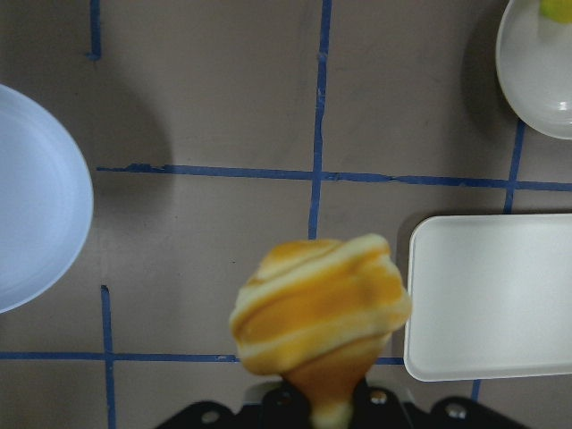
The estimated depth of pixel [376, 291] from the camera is twelve centimetres.
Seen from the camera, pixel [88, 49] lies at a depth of forty-four centimetres.
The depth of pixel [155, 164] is forty-seven centimetres.
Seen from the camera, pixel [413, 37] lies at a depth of forty-six centimetres.
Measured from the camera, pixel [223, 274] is fifty centimetres away.
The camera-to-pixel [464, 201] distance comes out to fifty centimetres.
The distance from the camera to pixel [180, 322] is fifty-one centimetres.
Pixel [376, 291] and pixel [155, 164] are forty centimetres apart.
